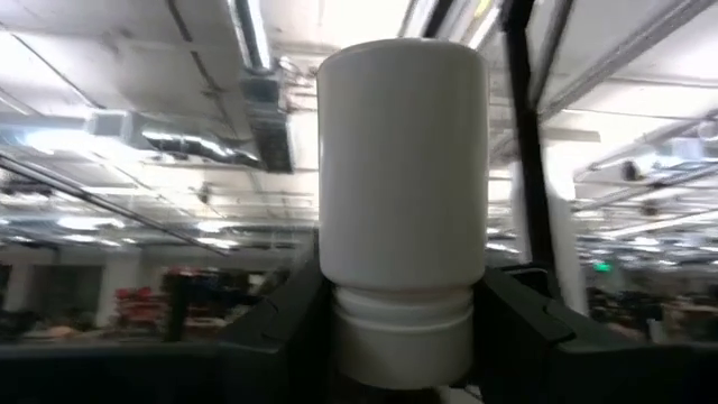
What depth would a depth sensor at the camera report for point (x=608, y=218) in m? 5.19 meters
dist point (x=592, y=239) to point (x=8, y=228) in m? 8.00 meters
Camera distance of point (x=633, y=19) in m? 2.49 meters
